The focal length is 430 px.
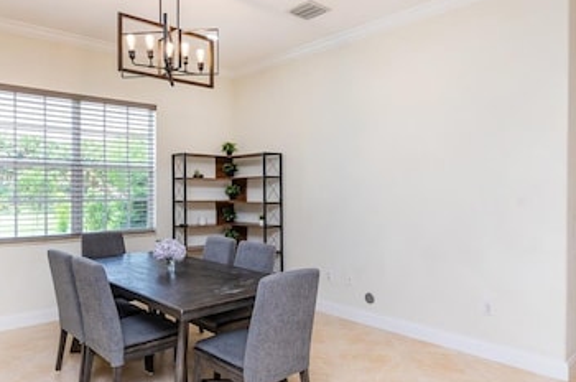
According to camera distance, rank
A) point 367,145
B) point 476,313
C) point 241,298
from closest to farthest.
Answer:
1. point 241,298
2. point 476,313
3. point 367,145

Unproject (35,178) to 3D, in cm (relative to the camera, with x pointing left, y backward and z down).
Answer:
(255, -407, -12)

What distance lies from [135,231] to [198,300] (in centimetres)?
273

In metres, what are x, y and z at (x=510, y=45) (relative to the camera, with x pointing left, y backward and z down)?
(-1.67, -3.57, -1.11)

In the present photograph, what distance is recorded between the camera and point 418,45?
13.4ft

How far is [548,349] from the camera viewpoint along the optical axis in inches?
134

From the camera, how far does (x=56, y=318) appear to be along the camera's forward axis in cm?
416

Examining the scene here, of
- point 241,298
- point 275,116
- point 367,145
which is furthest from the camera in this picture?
point 275,116

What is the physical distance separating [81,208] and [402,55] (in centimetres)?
356

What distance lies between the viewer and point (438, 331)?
3.96m

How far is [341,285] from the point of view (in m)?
4.69

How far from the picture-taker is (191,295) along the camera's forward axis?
2.49 metres

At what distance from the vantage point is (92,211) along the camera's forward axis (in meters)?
4.49

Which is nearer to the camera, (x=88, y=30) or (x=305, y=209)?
(x=88, y=30)

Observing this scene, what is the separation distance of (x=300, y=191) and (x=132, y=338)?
289 centimetres

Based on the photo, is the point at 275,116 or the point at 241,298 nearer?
the point at 241,298

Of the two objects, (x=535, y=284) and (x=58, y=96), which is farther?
(x=58, y=96)

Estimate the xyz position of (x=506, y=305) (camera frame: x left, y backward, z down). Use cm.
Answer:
(-166, -361, 89)

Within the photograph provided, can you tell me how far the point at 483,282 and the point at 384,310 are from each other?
97 centimetres

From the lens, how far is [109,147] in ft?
15.2

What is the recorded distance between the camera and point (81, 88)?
4346 millimetres

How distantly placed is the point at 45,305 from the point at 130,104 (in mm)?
2335

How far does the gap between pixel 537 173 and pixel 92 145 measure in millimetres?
4097
